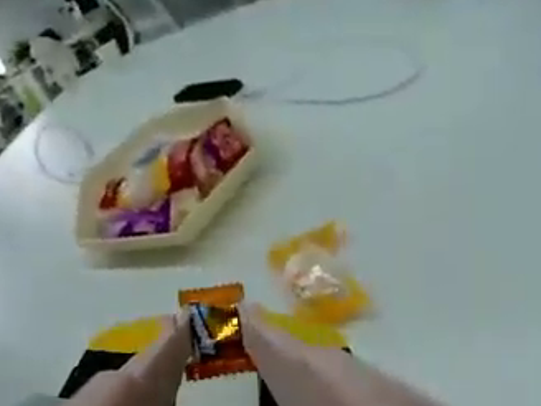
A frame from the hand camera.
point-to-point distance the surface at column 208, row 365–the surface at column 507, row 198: 22 cm.
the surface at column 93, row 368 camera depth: 7 cm.
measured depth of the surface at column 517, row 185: 22 cm.
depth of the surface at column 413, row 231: 18 cm.
